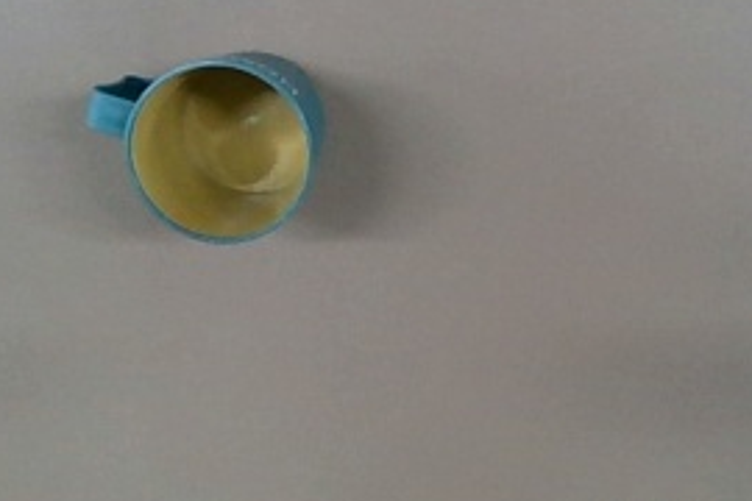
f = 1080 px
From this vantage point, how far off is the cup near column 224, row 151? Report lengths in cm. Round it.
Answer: 56 cm.
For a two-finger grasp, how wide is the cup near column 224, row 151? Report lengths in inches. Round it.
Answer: 3 in.
